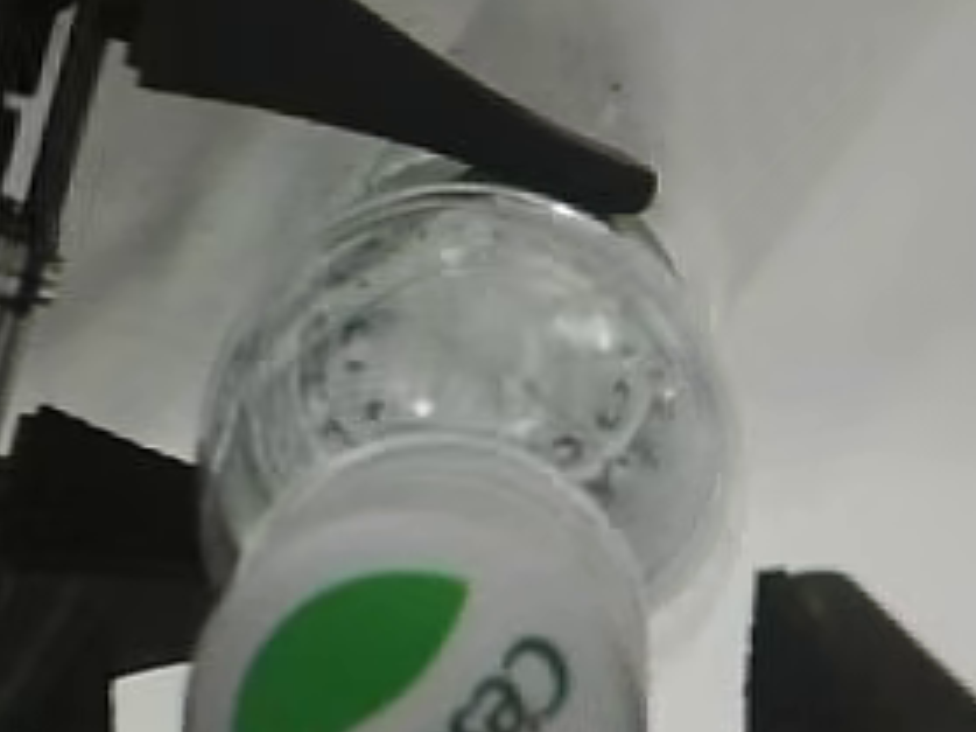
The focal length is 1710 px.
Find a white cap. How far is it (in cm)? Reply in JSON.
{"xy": [414, 716], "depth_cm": 11.2}
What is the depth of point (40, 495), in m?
0.227
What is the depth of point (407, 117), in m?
0.207
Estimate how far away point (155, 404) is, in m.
0.296
